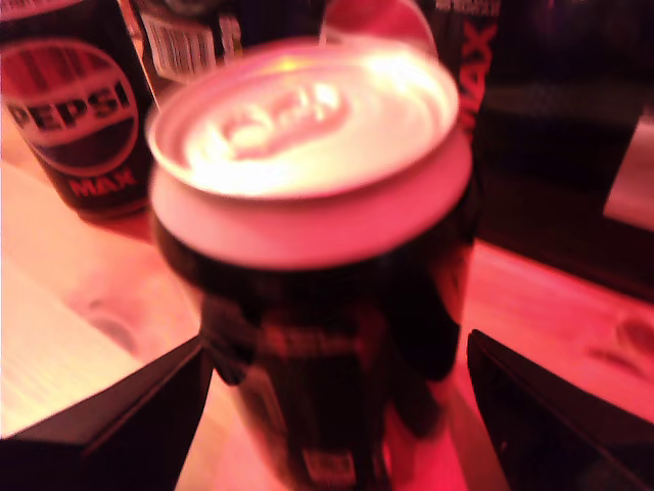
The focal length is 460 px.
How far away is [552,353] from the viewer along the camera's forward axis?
0.168 m

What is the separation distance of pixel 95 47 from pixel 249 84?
151mm

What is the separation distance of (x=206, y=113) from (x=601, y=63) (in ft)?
0.410

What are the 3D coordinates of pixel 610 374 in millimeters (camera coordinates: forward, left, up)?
(160, -95, -44)

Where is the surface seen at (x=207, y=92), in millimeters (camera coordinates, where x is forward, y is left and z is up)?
(87, 24, 29)

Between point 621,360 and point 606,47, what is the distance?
0.343 feet

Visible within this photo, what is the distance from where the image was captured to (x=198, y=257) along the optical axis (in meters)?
0.073

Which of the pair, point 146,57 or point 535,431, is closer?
point 535,431

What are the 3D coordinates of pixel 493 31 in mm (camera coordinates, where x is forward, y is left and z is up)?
(158, -54, 74)

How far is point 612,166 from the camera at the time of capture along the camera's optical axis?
0.156 metres

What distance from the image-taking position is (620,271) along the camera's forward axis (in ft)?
0.577

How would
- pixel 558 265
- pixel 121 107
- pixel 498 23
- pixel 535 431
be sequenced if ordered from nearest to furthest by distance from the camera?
pixel 535 431 → pixel 498 23 → pixel 558 265 → pixel 121 107

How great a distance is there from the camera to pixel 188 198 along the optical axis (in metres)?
0.073

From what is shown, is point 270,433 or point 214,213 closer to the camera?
point 214,213

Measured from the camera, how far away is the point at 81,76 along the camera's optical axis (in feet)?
0.657

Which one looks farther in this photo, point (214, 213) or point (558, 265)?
point (558, 265)

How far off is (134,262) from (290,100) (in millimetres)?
170

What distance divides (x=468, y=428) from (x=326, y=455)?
6.5 centimetres

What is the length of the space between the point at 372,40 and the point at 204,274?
14.8cm

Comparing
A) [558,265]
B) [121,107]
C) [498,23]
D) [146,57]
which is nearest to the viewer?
[498,23]

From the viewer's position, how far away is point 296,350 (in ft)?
0.258

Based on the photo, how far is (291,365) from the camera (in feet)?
0.269

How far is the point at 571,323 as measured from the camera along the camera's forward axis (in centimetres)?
17.7
